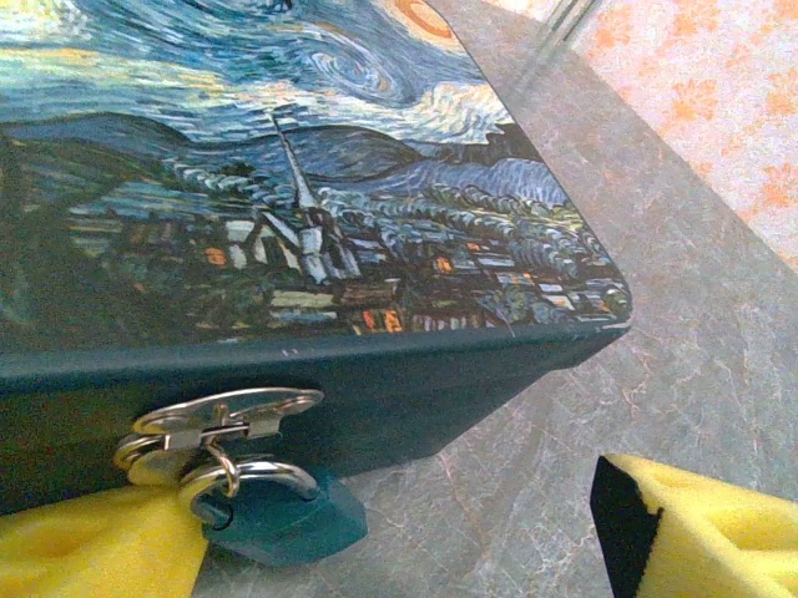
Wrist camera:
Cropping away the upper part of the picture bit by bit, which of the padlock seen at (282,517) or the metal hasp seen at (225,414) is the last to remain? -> the padlock
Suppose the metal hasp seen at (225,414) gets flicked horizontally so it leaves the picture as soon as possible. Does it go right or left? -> left
